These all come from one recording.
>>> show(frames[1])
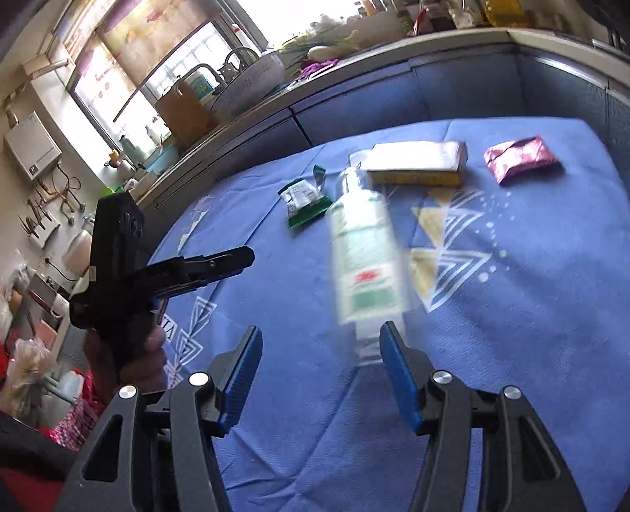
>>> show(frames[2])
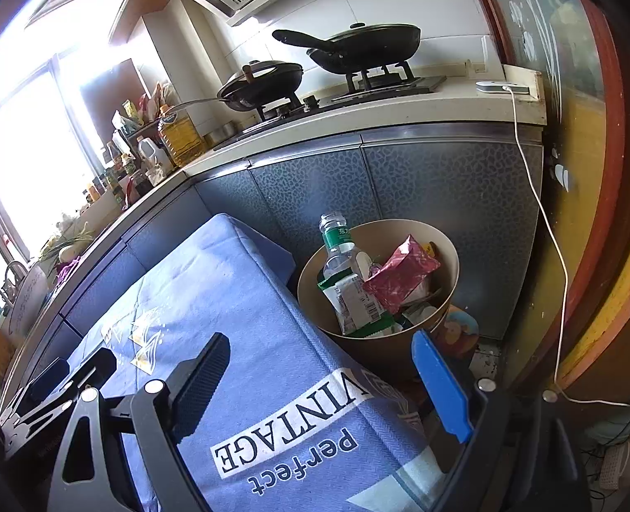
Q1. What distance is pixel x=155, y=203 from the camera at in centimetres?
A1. approximately 81.7 cm

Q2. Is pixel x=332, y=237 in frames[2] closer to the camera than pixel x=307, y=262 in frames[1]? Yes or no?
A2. no

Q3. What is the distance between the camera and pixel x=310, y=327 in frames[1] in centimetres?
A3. approximately 23.1 cm

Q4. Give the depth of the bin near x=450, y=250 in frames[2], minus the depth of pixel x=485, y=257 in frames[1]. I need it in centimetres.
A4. 11.8 cm

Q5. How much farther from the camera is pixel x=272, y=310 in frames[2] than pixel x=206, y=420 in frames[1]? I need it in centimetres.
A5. 20.0 cm

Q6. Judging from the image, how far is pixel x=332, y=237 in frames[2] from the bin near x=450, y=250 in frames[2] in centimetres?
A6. approximately 16.1 cm

